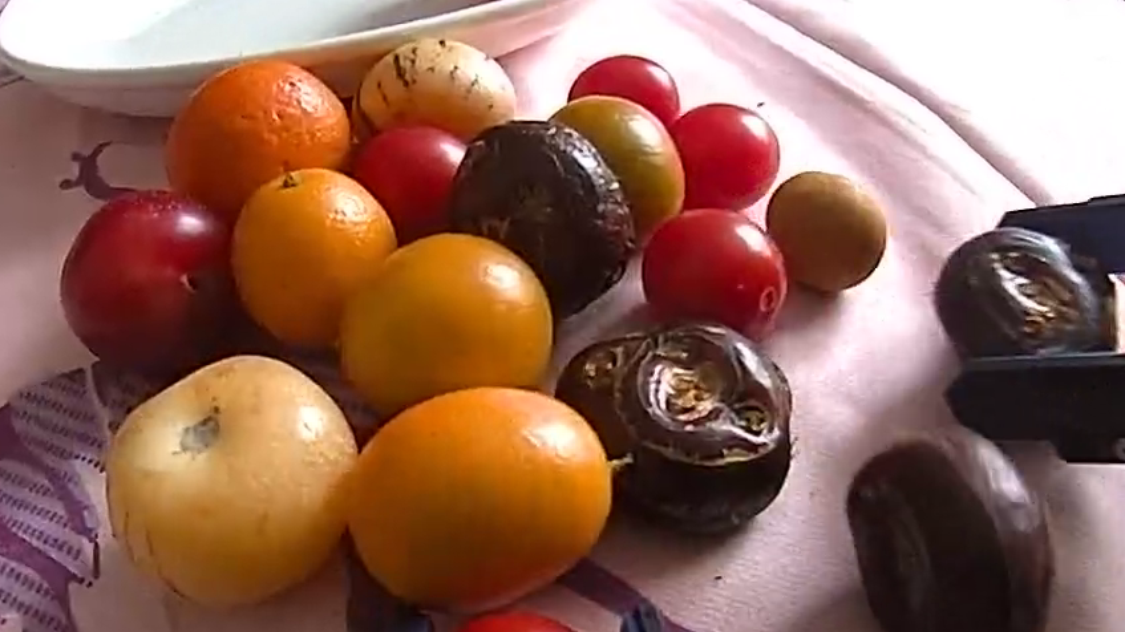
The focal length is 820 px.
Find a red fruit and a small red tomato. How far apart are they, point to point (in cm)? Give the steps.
Red fruit: pixel (148, 284), depth ≈ 14.9 cm
Small red tomato: pixel (716, 266), depth ≈ 15.6 cm
Offset in the image plane ≈ 11.3 cm
Depth offset = 15.6 − 14.9 = 0.7 cm
Distance = √(offset in the image plane² + depth offset²) = √(11.3² + 0.7²) = 11.3 cm
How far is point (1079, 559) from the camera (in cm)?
13.2
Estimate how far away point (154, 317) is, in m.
0.151
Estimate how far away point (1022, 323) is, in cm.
13.6
